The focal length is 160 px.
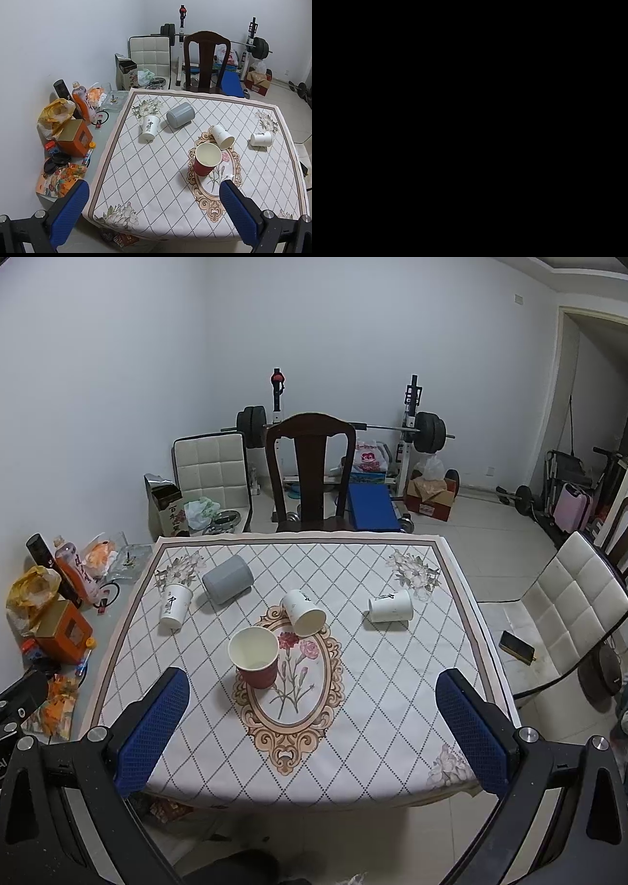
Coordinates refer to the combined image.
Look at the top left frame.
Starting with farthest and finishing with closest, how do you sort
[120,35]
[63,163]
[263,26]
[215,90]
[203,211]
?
[263,26] → [215,90] → [120,35] → [63,163] → [203,211]

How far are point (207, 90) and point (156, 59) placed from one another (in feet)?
1.920

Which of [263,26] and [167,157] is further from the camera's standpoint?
[263,26]

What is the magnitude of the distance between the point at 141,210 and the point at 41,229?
479 millimetres

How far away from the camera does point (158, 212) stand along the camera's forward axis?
46.5 centimetres

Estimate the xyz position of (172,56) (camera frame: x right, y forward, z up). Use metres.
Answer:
(0.266, 2.355, 1.130)

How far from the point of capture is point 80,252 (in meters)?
0.505

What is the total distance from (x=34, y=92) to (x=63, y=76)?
20.0 centimetres

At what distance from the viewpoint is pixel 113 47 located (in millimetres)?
1125

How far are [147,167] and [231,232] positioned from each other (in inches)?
15.42

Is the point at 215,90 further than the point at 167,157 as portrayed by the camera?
Yes

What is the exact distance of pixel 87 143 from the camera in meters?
0.645

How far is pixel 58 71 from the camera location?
2.024 feet

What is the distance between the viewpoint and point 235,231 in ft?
1.272

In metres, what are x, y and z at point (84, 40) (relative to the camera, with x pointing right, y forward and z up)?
(-0.416, 0.753, 0.514)

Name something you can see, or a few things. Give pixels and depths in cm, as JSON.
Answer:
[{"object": "diamond-patterned cloth", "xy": [152, 178], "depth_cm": 54.7}, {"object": "grey cup", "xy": [180, 115], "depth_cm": 65.2}, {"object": "orange box", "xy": [75, 137], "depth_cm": 55.1}, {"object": "dark wooden chair", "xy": [206, 60], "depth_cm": 126.5}, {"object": "white cup", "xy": [223, 137], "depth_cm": 57.3}, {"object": "red paper cup", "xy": [205, 160], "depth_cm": 47.5}]

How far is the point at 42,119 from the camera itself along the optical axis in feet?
1.715

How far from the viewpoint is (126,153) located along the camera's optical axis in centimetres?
62.5
